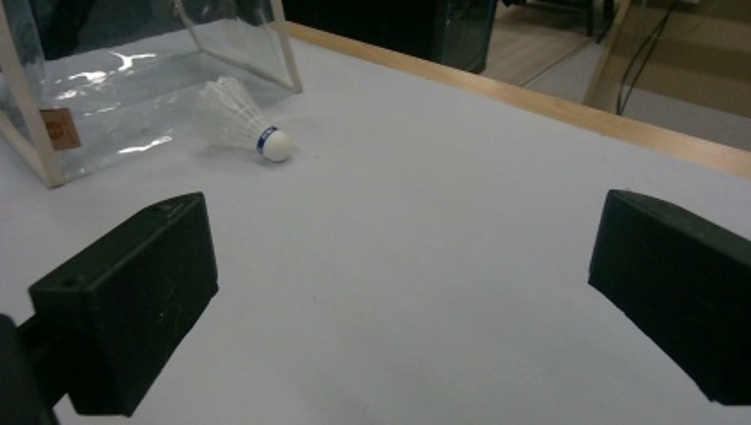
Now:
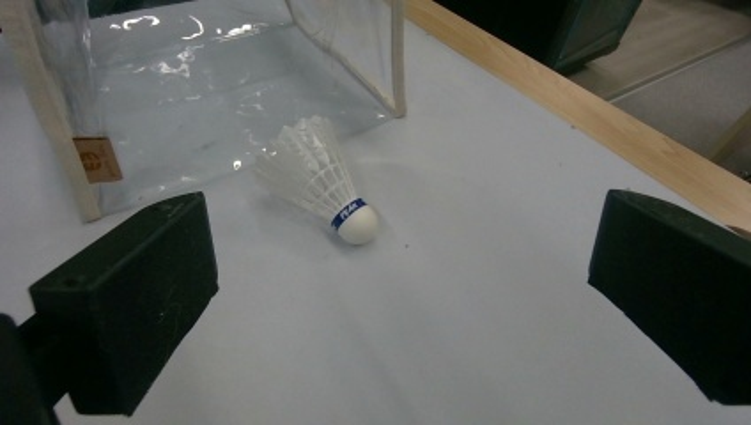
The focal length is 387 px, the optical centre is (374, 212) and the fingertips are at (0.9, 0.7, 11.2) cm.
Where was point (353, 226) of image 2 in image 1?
[273, 143]
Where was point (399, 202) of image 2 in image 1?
[307, 137]
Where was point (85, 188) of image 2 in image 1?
[50, 155]
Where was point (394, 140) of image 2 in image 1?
[297, 106]
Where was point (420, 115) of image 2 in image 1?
[314, 90]
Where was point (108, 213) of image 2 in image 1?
[71, 179]
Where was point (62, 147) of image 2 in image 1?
[32, 117]
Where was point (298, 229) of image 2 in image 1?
[232, 162]
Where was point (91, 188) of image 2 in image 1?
[55, 155]
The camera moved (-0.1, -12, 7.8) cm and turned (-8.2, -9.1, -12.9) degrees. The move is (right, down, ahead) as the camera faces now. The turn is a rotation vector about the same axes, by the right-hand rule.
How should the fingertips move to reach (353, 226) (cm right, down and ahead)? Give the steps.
In image 1: (273, 143)
Lens distortion: small
Corrected for the turn = (273, 143) rotated by (8.2, 9.1, 12.9) degrees = (358, 72)
Shift in y = 72 - 226 = -154 px
Pixels from centre = 72 - 212 = -140 px
Depth = (focal length * move down - pixels from centre * move ahead) / shift = (387 * (-12) - (-140) * 7.8) / (-154) = (-4644 - (-1092)) / (-154) = -3552 / (-154) = 23.1 cm
Right of the camera = (x - centre x) * depth / focal length = (353 - 374) * 23.1 / 387 = -1.3 cm
Down from the camera = (y - centre y) * depth / focal length = (226 - 212) * 23.1 / 387 = 0.8 cm
Offset = (right, down, depth) - fingertips = (-1.3, 0.8, 23.1) - (0.9, 0.7, 11.2) = (-2.2, 0.1, 11.9) cm
Between the fingers? no
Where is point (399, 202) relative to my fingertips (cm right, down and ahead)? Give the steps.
In image 1: (307, 137)
Lens distortion: small
Corrected for the turn = (307, 137) rotated by (8.2, 9.1, 12.9) degrees = (392, 72)
Shift in y = 72 - 202 = -130 px
Pixels from centre = 72 - 212 = -140 px
Depth = (focal length * move down - pixels from centre * move ahead) / shift = (387 * (-12) - (-140) * 7.8) / (-130) = (-4644 - (-1092)) / (-130) = -3552 / (-130) = 27.3 cm
Right of the camera = (x - centre x) * depth / focal length = (399 - 374) * 27.3 / 387 = 1.8 cm
Down from the camera = (y - centre y) * depth / focal length = (202 - 212) * 27.3 / 387 = -0.7 cm
Offset = (right, down, depth) - fingertips = (1.8, -0.7, 27.3) - (0.9, 0.7, 11.2) = (0.9, -1.4, 16.1) cm
Between the fingers? no
